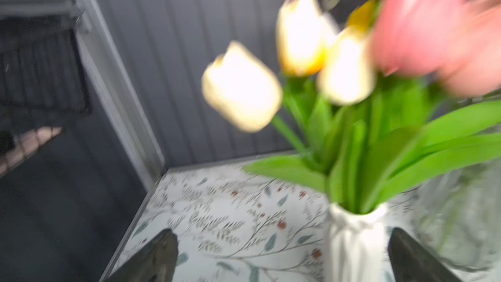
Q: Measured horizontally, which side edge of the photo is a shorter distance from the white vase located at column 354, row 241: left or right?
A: right
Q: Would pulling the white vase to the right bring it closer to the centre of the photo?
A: no
